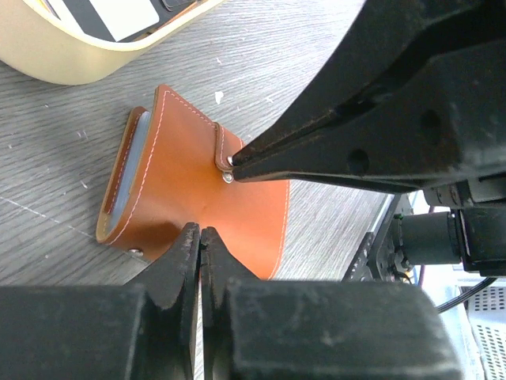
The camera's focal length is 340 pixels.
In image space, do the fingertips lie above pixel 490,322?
yes
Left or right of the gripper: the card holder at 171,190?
left
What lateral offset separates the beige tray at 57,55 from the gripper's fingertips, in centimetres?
left: 4.7 centimetres
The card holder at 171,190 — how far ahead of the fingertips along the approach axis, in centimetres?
1.3 centimetres
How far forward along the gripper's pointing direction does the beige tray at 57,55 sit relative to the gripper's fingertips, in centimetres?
2.6 centimetres
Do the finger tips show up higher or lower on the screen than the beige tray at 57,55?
lower
